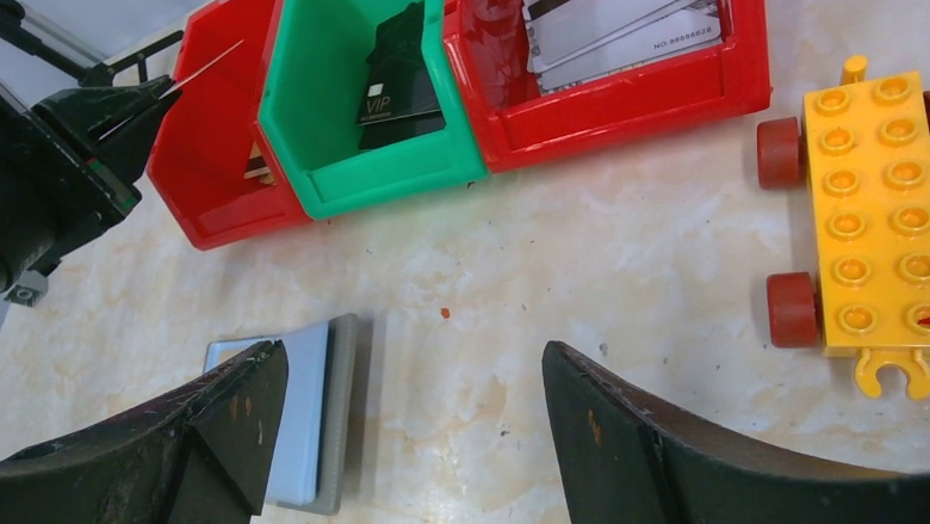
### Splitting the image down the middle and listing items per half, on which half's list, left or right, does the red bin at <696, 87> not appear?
left

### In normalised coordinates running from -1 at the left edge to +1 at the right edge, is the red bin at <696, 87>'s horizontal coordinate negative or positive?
positive

